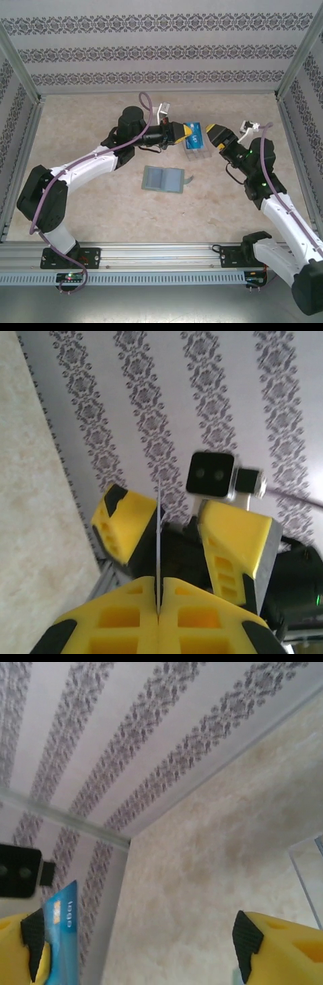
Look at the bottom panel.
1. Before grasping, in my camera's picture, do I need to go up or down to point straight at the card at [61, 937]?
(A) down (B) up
(A) down
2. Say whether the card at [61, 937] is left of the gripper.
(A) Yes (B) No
(A) Yes
